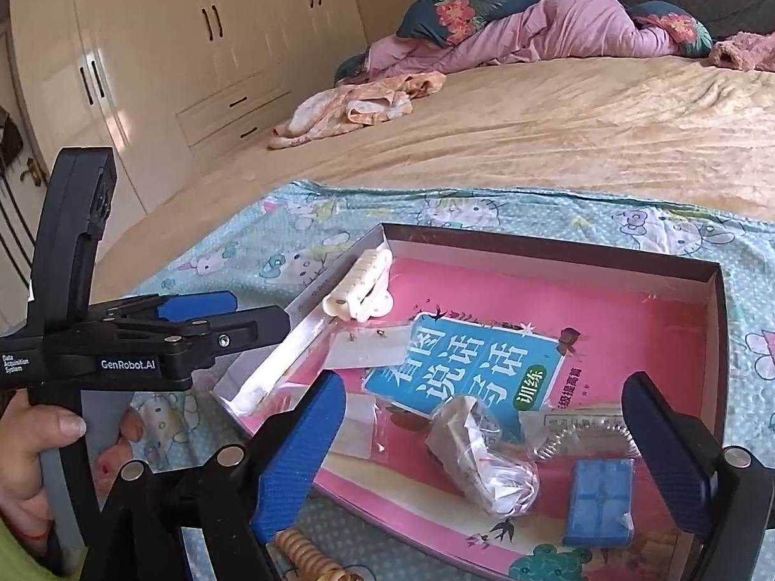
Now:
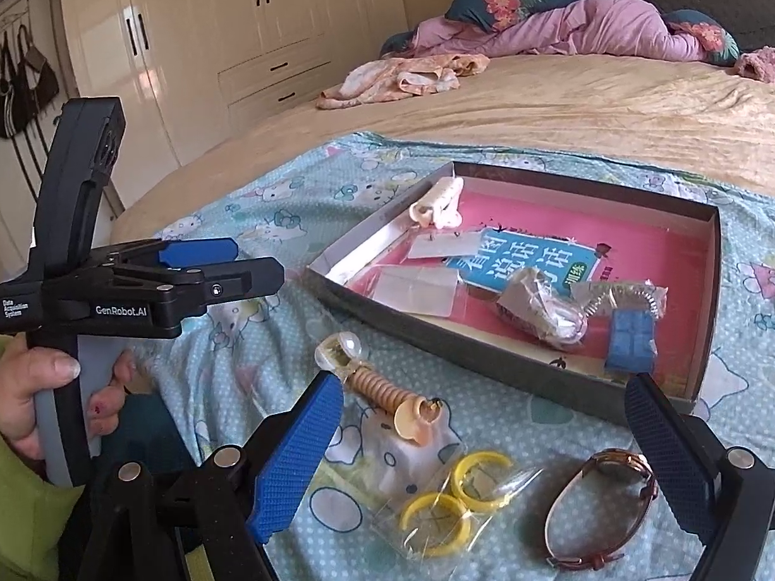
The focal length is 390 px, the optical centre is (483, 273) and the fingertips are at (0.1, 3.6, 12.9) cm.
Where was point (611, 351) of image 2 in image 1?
[571, 526]
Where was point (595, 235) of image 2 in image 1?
[558, 315]
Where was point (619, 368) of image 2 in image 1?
[582, 546]
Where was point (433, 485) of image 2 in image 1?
out of view
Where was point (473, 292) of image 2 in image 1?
[400, 419]
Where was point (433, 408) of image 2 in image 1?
out of view
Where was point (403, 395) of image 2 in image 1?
[321, 564]
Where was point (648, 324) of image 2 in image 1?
[624, 482]
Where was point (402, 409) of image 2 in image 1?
out of view
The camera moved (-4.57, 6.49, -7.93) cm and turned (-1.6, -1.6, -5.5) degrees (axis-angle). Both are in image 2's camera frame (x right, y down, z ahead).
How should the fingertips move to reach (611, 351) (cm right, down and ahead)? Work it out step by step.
Match in image 1: (571, 526)
Lens distortion: too large to triangulate
Depth ≈ 22.1 cm
Right of the camera ≈ 7.7 cm
Down from the camera ≈ 4.7 cm
From the fingertips = (right, down, depth) - fingertips = (7.7, 4.7, 22.1) - (0.1, 3.6, 12.9) = (7.6, 1.1, 9.2) cm
Between the fingers? no
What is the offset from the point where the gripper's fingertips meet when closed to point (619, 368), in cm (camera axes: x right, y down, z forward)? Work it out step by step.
Match in image 1: (582, 546)
Lens distortion: too large to triangulate
Depth ≈ 22.0 cm
Right of the camera ≈ 8.2 cm
Down from the camera ≈ 5.7 cm
From the fingertips = (right, down, depth) - fingertips = (8.2, 5.7, 22.0) - (0.1, 3.6, 12.9) = (8.1, 2.1, 9.1) cm
Between the fingers? no
